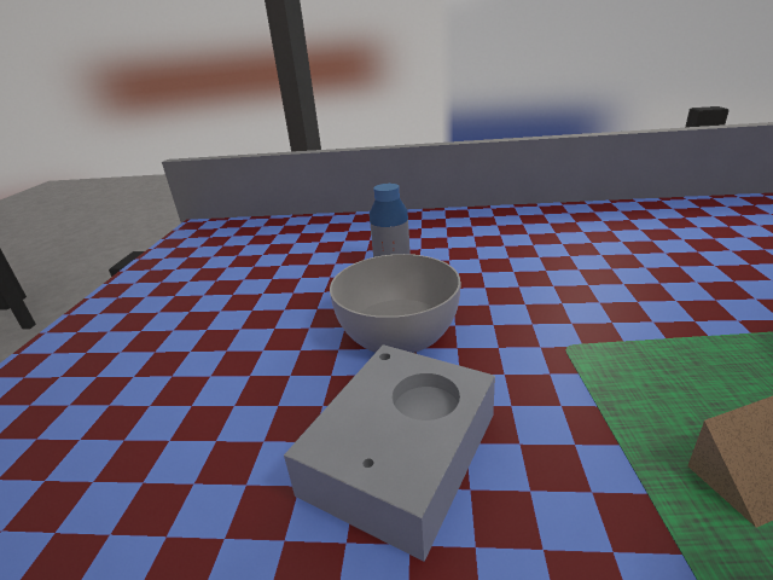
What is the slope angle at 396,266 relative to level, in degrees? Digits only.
85
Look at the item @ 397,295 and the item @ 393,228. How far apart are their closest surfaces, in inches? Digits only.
2.4
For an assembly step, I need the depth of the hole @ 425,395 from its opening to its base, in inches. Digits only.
0.5
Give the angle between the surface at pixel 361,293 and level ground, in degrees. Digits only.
68
